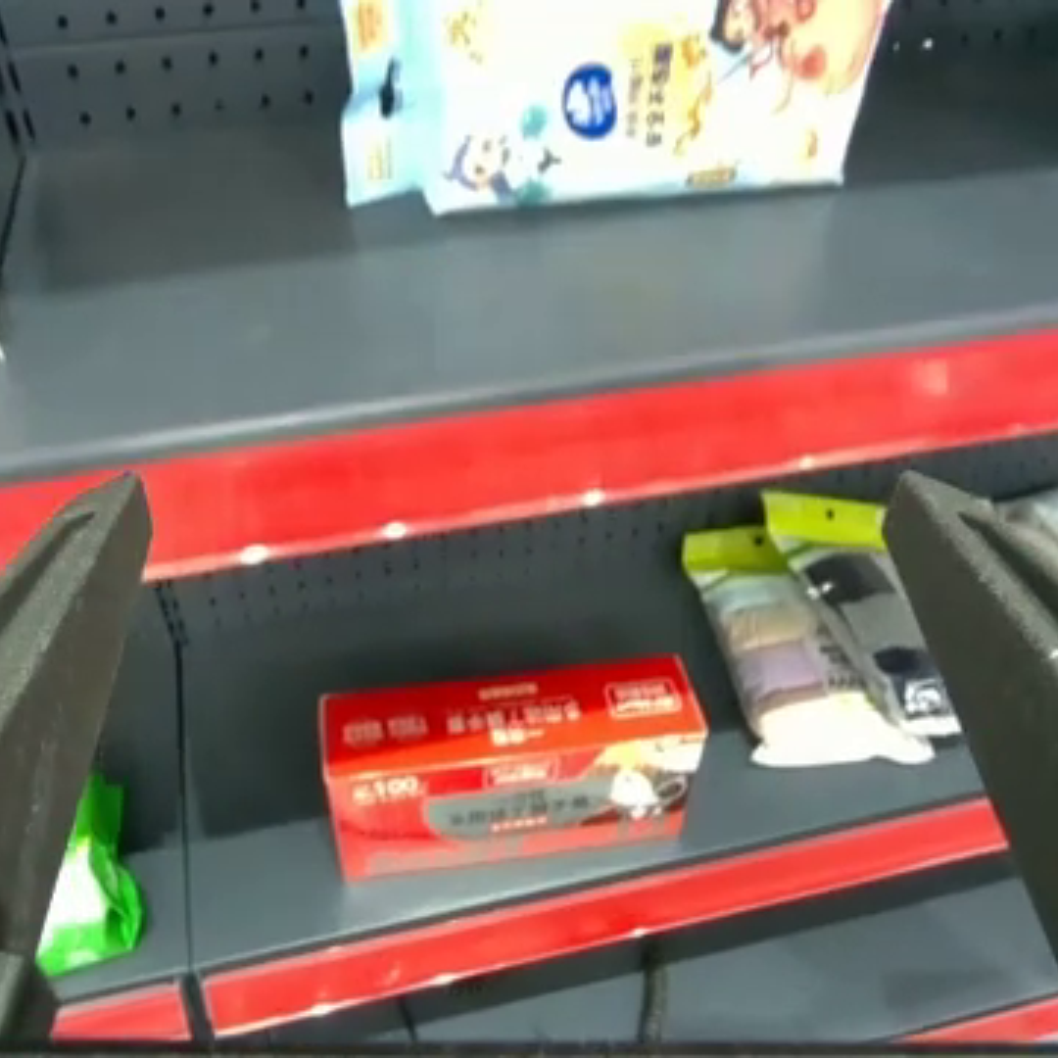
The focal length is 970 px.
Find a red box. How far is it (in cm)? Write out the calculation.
Pixel: (515, 765)
Opposite edges: (328, 788), (704, 741)
Size in the image = sqrt((704 - 328)**2 + (788 - 741)**2) = 379 px
Real size ~ 23.6 cm
Depth = focal length * real size / size in the image = 970 * 23.6 / 379 = 60.4 cm
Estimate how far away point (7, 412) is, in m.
0.354
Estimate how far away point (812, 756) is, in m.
0.713
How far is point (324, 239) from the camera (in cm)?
45.6
